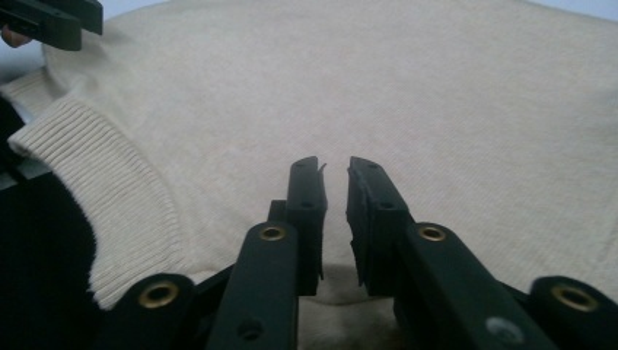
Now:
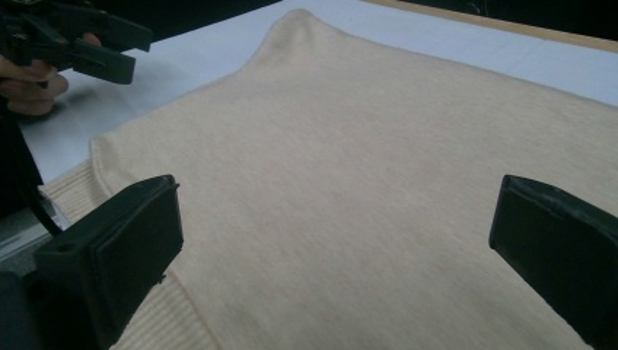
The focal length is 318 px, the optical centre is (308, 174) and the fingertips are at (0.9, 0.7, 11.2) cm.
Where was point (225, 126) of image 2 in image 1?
[171, 31]
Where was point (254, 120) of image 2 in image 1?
[198, 25]
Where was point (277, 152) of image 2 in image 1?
[218, 48]
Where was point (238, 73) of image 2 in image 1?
out of view
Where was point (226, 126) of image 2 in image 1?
[172, 31]
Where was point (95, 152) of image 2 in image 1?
[49, 56]
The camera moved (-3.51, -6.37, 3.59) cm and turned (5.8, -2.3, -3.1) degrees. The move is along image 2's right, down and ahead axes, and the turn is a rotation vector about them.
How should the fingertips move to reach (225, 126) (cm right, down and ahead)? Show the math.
Same point in image 1: (171, 31)
Lens distortion: small
Corrected for the turn = (171, 31) rotated by (-5.8, 2.3, 3.1) degrees = (198, 64)
Disparity in y = 64 - 126 = -62 px
Pixels from centre = 64 - 174 = -110 px
Depth = (focal length * move down - pixels from centre * move ahead) / disparity = (318 * (-6.37) - (-110) * 3.59) / (-62) = (-2025.66 - (-394.9)) / (-62) = -1630.76 / (-62) = 26.3 cm
Right of the camera = (x - centre x) * depth / focal length = (225 - 308) * 26.3 / 318 = -6.9 cm
Down from the camera = (y - centre y) * depth / focal length = (126 - 174) * 26.3 / 318 = -4.0 cm
From the fingertips = (right, down, depth) - fingertips = (-6.9, -4.0, 26.3) - (0.9, 0.7, 11.2) = (-7.8, -4.7, 15.1) cm
If I closed now, would that point be between the fingertips? no
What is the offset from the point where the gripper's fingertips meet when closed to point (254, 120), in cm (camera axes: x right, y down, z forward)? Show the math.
Same point in image 1: (198, 25)
Lens distortion: small
Corrected for the turn = (198, 25) rotated by (-5.8, 2.3, 3.1) degrees = (223, 59)
Disparity in y = 59 - 120 = -61 px
Pixels from centre = 59 - 174 = -115 px
Depth = (focal length * move down - pixels from centre * move ahead) / disparity = (318 * (-6.37) - (-115) * 3.59) / (-61) = (-2025.66 - (-412.85)) / (-61) = -1612.81 / (-61) = 26.4 cm
Right of the camera = (x - centre x) * depth / focal length = (254 - 308) * 26.4 / 318 = -4.5 cm
Down from the camera = (y - centre y) * depth / focal length = (120 - 174) * 26.4 / 318 = -4.5 cm
From the fingertips = (right, down, depth) - fingertips = (-4.5, -4.5, 26.4) - (0.9, 0.7, 11.2) = (-5.4, -5.2, 15.2) cm
If I closed now, would that point be between the fingertips? no
